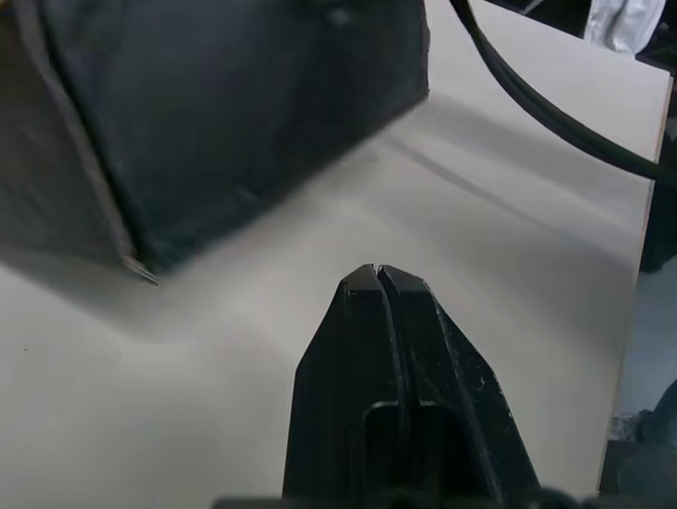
[INFO] the spot at [244, 280] depth value: 20 cm
[INFO] the spot at [95, 185] range from camera: 13 cm
[INFO] sensor-to-spot at [421, 323] distance: 7 cm
[INFO] the spot at [567, 483] depth value: 17 cm
